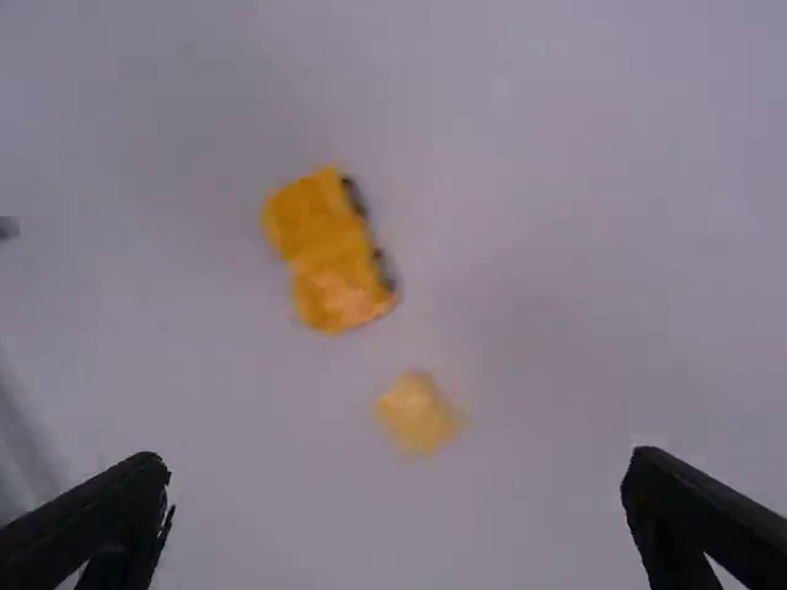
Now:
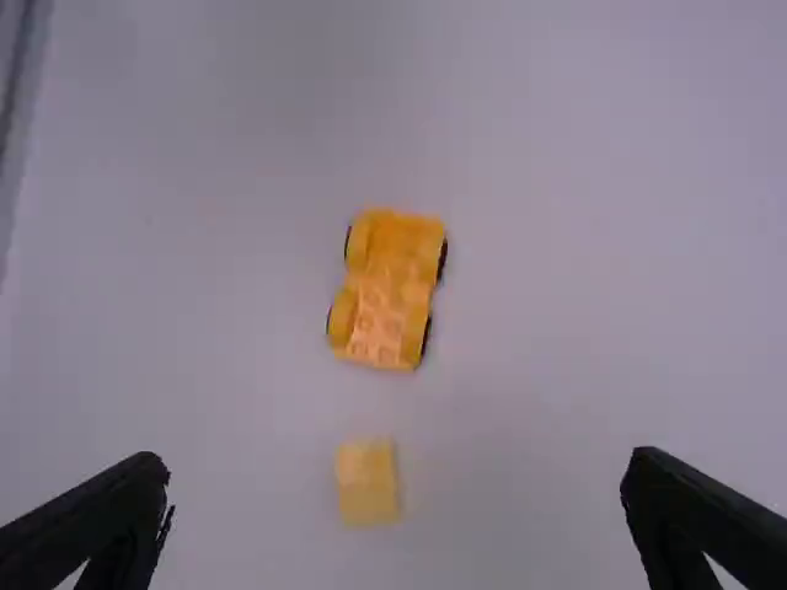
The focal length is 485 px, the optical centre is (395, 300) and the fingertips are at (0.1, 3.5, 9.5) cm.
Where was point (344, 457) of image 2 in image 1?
[385, 405]
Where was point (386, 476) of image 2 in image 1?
[432, 402]
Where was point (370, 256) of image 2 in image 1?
[294, 234]
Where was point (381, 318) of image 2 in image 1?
[337, 281]
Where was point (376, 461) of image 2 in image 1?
[418, 394]
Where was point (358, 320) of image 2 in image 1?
[320, 295]
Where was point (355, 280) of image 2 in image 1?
[297, 264]
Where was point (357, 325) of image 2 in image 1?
[322, 299]
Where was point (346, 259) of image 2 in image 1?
[279, 252]
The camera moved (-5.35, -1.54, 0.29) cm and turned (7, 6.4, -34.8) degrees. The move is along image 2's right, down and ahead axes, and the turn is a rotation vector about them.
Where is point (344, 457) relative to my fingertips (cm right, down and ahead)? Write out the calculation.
Same point in image 1: (385, 405)
Lens distortion: small
Without the rotation = (385, 405) rotated by (-7, -6.4, 34.8) degrees = (253, 425)
Shift in x = 253 - 344 = -91 px
Pixels from centre = 253 - 395 = -142 px
Depth = (focal length * move right - pixels from centre * move ahead) / shift = (485 * (-5.35) - (-142) * 0.29) / (-91) = (-2594.75 - (-41.18)) / (-91) = -2553.57 / (-91) = 28.1 cm
Right of the camera = (x - centre x) * depth / focal length = (344 - 395) * 28.1 / 485 = -3.0 cm
Down from the camera = (y - centre y) * depth / focal length = (457 - 300) * 28.1 / 485 = 9.1 cm
Offset = (right, down, depth) - fingertips = (-3.0, 9.1, 28.1) - (0.1, 3.5, 9.5) = (-3.1, 5.6, 18.6) cm
Between the fingers? no
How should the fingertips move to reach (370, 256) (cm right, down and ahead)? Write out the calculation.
Same point in image 1: (294, 234)
Lens distortion: small
Without the rotation = (294, 234) rotated by (-7, -6.4, 34.8) degrees = (281, 227)
Shift in x = 281 - 370 = -89 px
Pixels from centre = 281 - 395 = -114 px
Depth = (focal length * move right - pixels from centre * move ahead) / shift = (485 * (-5.35) - (-114) * 0.29) / (-89) = (-2594.75 - (-33.06)) / (-89) = -2561.69 / (-89) = 28.8 cm
Right of the camera = (x - centre x) * depth / focal length = (370 - 395) * 28.8 / 485 = -1.5 cm
Down from the camera = (y - centre y) * depth / focal length = (256 - 300) * 28.8 / 485 = -2.6 cm
Offset = (right, down, depth) - fingertips = (-1.5, -2.6, 28.8) - (0.1, 3.5, 9.5) = (-1.6, -6.1, 19.3) cm
Between the fingers? no
